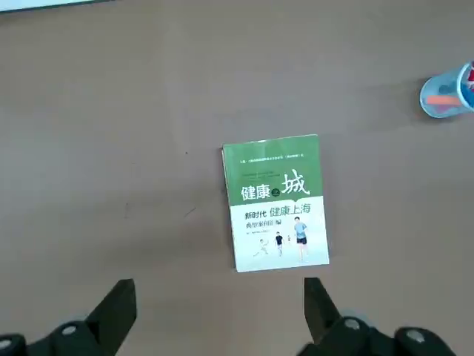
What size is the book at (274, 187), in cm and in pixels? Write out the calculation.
Physical size ≈ 24.0 cm
Edge pixels: (270, 139), (281, 268)
Size in the image = √((281 − 270)² + (268 − 139)²) = 129 px
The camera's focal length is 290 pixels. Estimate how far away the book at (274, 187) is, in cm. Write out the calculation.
Depth = focal length × physical size / size in the image = 290 × 24.0 / 129 = 54.0 cm
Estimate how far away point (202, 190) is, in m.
0.567
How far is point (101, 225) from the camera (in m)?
0.572
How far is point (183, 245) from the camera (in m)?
0.575
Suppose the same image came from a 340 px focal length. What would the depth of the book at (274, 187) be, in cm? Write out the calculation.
Depth = focal length × physical size / size in the image = 340 × 24.0 / 129 = 63.3 cm
